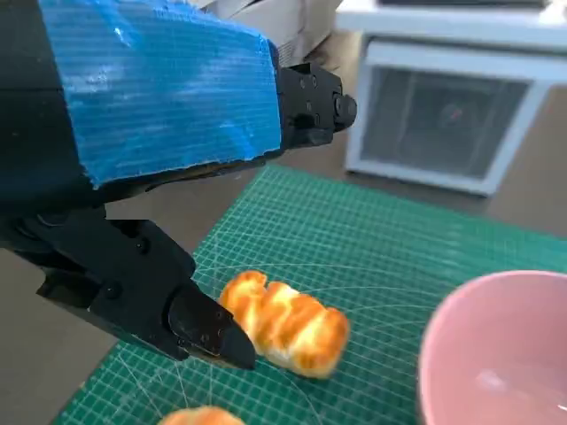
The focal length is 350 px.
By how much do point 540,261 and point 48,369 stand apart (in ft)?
1.567

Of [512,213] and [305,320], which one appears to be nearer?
[305,320]

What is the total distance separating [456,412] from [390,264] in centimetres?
15.0

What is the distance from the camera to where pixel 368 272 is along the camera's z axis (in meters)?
0.353

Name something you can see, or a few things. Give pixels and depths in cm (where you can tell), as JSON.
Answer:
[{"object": "round bun", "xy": [203, 416]}, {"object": "long glazed bread", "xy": [285, 322], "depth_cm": 27.3}]

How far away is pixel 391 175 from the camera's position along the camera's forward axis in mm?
466

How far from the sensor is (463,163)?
423mm

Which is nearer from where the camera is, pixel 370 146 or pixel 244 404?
pixel 244 404

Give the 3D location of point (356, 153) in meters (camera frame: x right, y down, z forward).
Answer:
(0.098, -0.081, 0.460)

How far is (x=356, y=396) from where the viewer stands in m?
0.268

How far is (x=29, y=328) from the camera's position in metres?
0.316

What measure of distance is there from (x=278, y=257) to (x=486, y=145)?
27.3 cm

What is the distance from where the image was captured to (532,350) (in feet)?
0.849

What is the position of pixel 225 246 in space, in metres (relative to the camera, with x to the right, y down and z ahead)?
(-0.063, 0.035, 0.384)

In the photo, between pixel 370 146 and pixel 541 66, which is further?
pixel 370 146

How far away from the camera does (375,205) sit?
424 mm

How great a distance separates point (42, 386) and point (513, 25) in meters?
0.502

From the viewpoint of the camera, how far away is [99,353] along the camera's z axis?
0.298 metres
